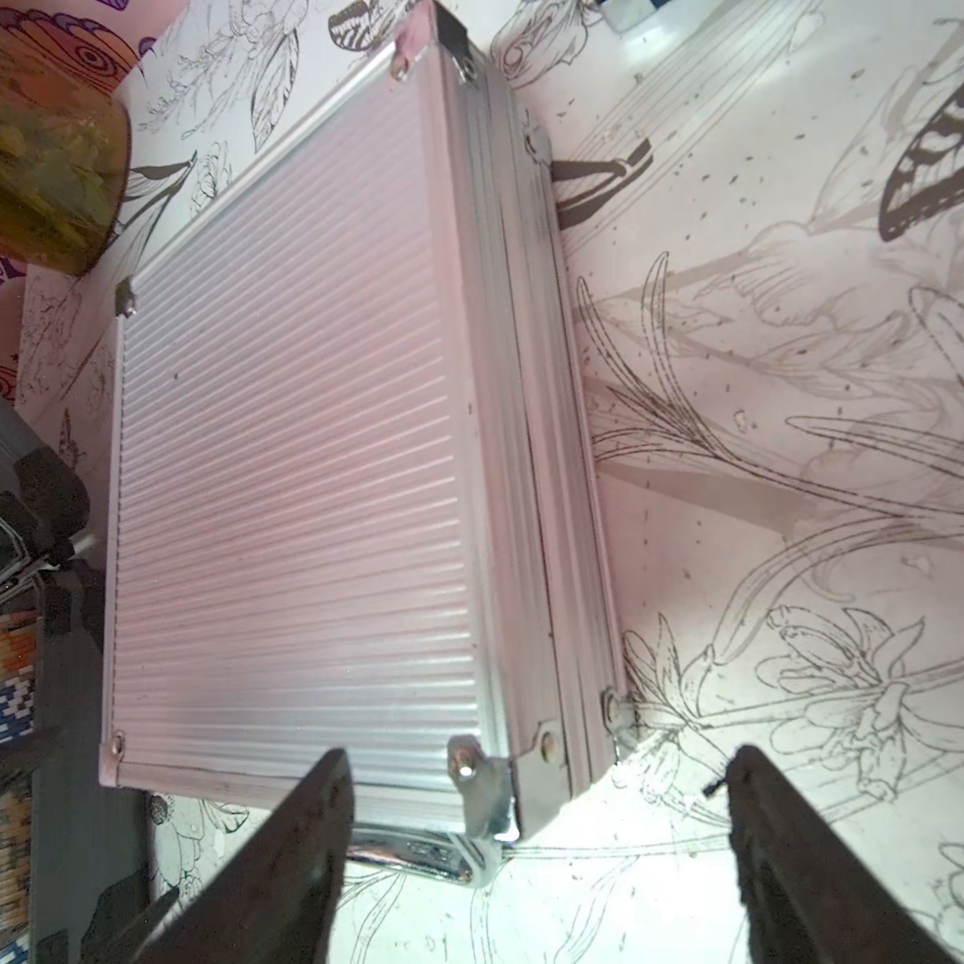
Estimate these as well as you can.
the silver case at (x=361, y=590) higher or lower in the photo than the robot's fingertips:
Higher
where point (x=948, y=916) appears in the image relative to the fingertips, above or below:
Below
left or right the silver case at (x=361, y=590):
Left
